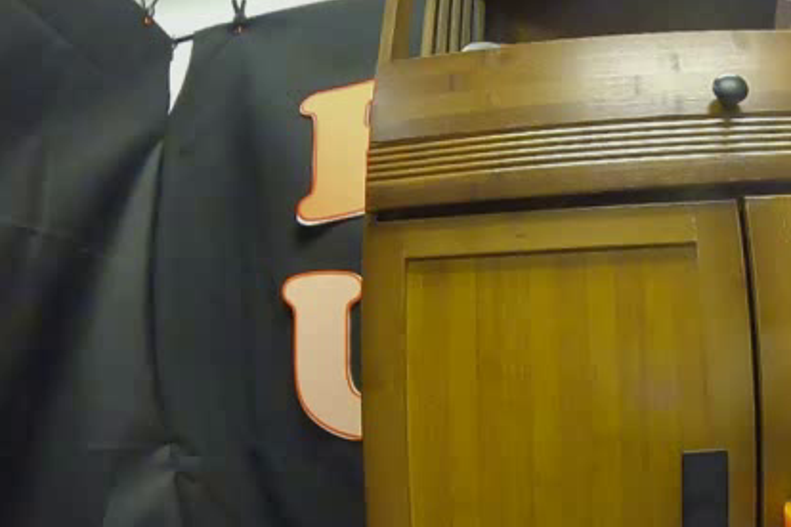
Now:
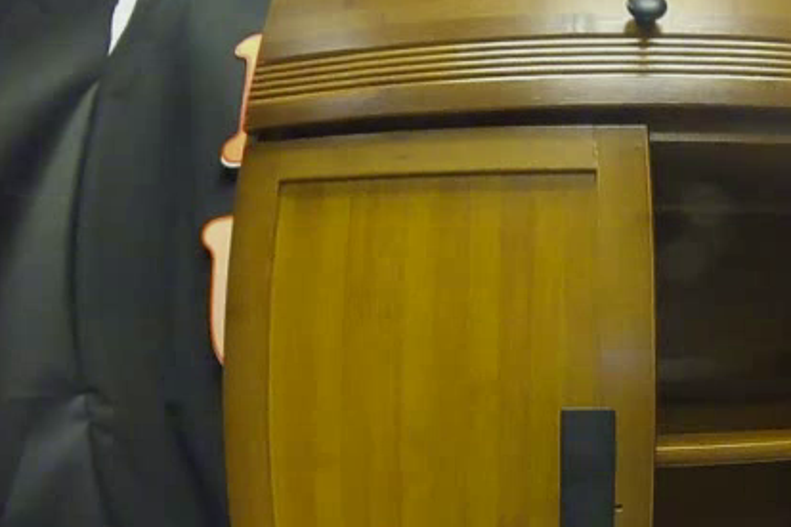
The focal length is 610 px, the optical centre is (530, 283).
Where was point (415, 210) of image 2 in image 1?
[537, 283]
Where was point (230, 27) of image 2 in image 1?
[290, 84]
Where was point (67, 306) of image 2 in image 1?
[149, 359]
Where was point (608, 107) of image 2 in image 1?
[702, 185]
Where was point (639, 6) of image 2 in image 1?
[722, 89]
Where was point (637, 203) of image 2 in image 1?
[733, 270]
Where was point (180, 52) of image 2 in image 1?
[242, 109]
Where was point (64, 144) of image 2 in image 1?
[135, 201]
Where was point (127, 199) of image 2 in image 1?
[203, 254]
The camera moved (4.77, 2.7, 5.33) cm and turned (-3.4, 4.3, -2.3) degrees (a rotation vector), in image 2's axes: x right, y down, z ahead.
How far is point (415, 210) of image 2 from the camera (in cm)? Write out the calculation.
Same point in image 1: (537, 283)
Lens distortion: too large to triangulate
Depth ≈ 39.1 cm
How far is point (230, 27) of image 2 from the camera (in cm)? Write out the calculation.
Same point in image 1: (290, 84)
Lens distortion: too large to triangulate
Depth ≈ 101.8 cm
